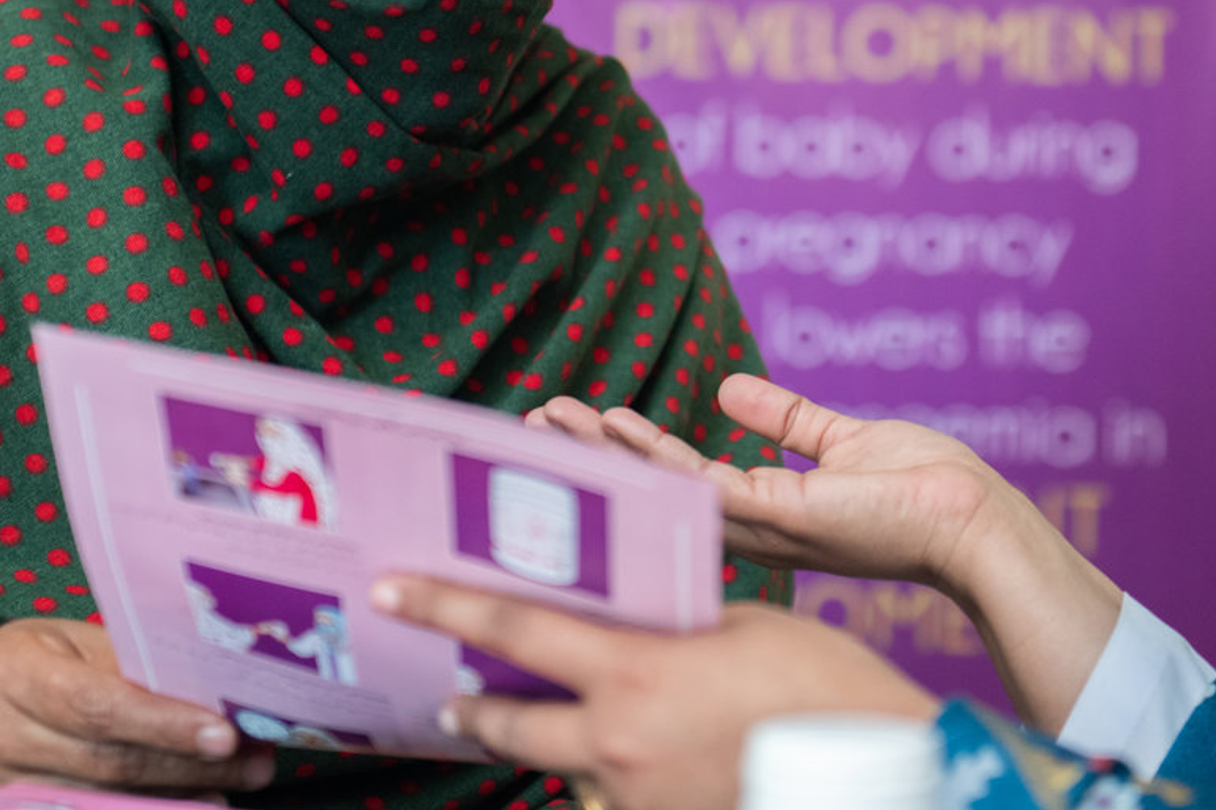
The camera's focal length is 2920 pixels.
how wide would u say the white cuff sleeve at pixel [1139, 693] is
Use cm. 6.7
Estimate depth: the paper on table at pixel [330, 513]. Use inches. 42.9
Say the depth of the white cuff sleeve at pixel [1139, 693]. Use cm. 139.1
